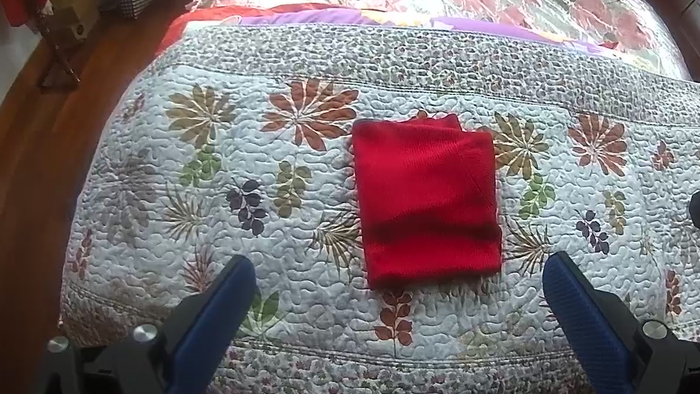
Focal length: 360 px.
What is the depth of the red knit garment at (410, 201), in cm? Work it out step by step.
Real size: about 22.0 cm
Edges: (358, 206), (496, 194)
Size in the image = sqrt((496 - 358)^2 + (206 - 194)^2) = 139 px
Distance = focal length * real size / size in the image = 360 * 22.0 / 139 = 57.0 cm
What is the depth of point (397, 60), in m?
0.715
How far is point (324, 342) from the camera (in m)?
0.469
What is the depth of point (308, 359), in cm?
45.4
